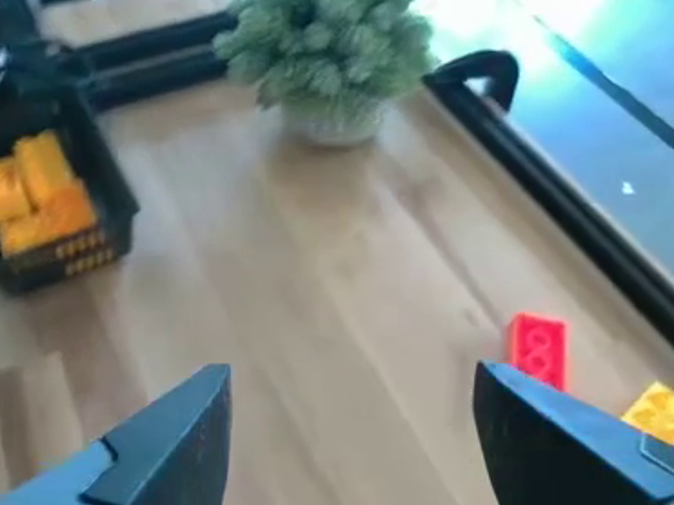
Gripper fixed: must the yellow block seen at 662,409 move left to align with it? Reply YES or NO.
YES

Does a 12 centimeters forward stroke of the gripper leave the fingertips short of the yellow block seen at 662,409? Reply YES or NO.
YES

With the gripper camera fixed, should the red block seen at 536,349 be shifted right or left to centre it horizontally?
left

